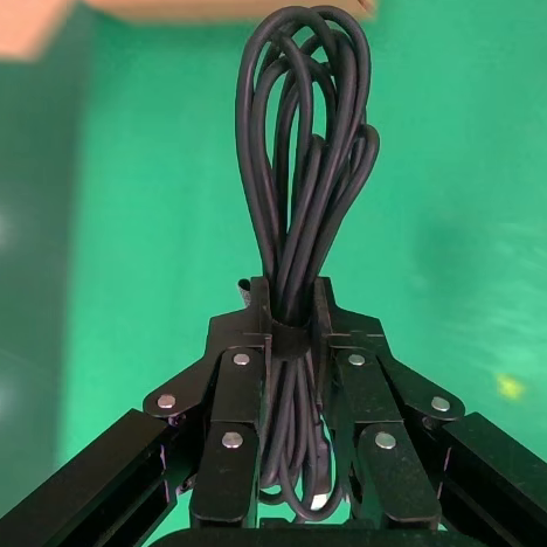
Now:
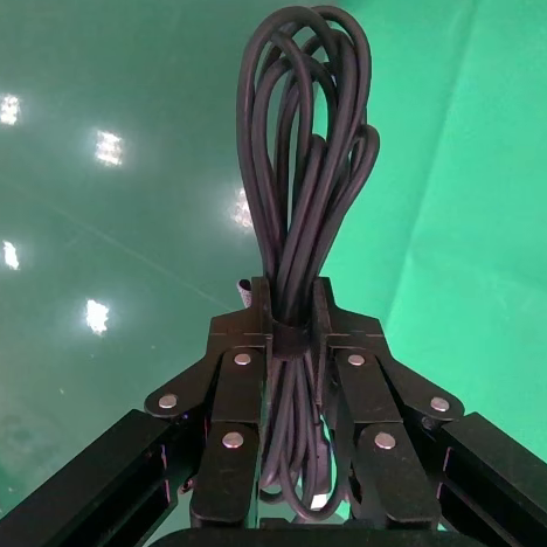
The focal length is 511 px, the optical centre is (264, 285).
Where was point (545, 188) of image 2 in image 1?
hidden
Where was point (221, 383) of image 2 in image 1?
on the gripper
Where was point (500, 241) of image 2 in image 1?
hidden
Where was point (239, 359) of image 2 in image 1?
on the gripper
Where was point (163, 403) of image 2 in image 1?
on the gripper
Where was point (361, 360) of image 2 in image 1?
on the gripper
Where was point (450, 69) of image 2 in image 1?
[194, 165]
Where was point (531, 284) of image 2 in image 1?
hidden
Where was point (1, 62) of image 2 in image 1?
out of view
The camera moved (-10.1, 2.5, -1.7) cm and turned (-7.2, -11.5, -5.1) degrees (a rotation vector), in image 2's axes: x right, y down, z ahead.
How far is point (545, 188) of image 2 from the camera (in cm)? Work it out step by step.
Same point in image 1: hidden, so can't triangulate
Estimated depth ≈ 34.4 cm
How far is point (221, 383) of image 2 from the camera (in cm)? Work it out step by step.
Same point in image 1: it moves with the camera, so can't triangulate
Estimated depth ≈ 11.3 cm
